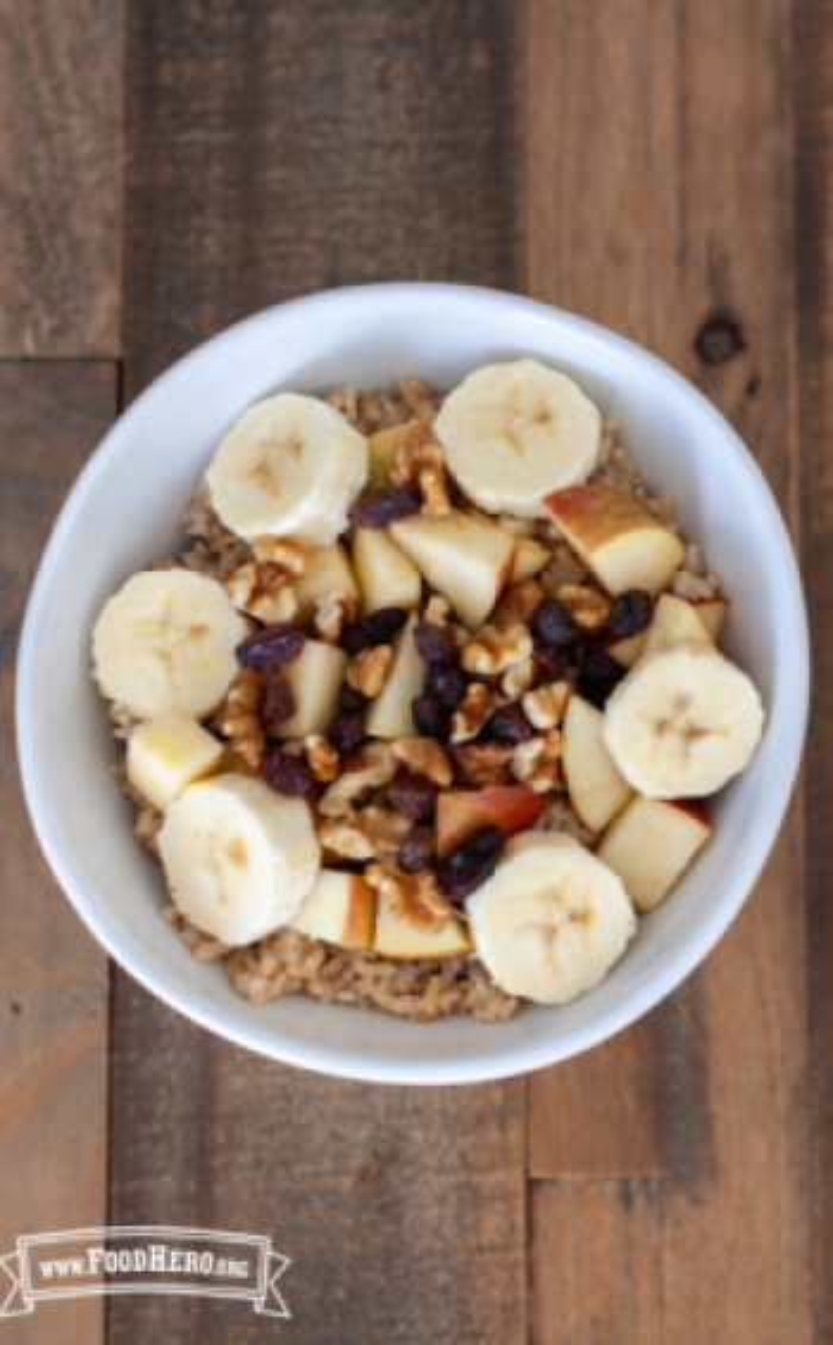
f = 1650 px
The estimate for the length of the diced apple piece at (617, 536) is 28 mm.
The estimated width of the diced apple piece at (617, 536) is 16 mm.
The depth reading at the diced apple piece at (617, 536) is 320 mm.
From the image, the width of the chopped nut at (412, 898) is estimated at 11 mm.
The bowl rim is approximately 147 mm in width.
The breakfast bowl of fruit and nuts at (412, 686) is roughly 156 mm across.
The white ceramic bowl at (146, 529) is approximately 157 mm in width.
